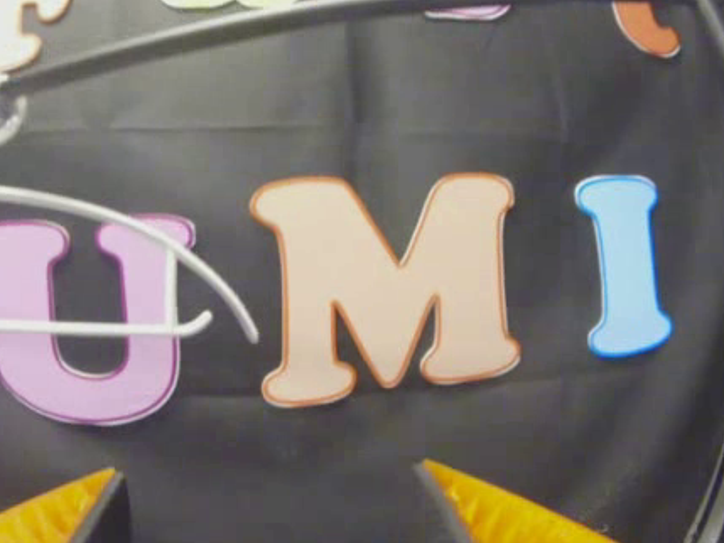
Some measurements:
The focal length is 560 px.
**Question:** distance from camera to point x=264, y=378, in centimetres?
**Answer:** 61.7

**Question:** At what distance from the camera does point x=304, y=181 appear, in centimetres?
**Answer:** 64.8

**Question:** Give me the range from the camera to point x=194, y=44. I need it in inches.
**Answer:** 10.5

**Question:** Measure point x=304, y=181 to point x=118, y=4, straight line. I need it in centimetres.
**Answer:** 41.1

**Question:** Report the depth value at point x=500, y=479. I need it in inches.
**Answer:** 27.0

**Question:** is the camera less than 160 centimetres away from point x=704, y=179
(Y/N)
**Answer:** Y

